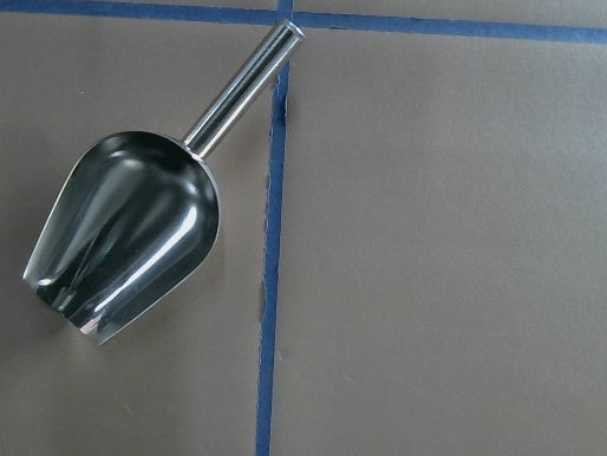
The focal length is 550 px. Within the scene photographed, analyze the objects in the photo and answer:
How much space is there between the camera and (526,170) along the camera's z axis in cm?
38.4

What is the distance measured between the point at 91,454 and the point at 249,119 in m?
0.26

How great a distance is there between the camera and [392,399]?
0.39m

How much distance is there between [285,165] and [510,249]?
0.547ft

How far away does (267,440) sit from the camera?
1.248ft

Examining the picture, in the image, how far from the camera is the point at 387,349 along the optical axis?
1.258ft

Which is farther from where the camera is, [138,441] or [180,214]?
[138,441]

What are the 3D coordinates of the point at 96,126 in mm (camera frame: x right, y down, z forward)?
(-140, -68, 363)

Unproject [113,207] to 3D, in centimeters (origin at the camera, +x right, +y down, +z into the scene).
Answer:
(-11.8, -1.3, 33.4)

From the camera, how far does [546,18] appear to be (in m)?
0.38

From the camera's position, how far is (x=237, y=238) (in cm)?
37.3

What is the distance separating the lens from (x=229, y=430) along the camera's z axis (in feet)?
1.24

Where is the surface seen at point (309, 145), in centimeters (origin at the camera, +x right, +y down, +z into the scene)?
(0.4, -5.6, 37.3)

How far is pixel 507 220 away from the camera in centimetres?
38.5

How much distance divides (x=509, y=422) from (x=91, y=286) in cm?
30.1

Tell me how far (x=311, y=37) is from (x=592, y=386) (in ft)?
1.03

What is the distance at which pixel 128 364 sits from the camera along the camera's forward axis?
371 mm

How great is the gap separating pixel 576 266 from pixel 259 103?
247mm

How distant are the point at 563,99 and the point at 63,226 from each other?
344 mm

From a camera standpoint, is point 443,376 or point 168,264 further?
point 443,376
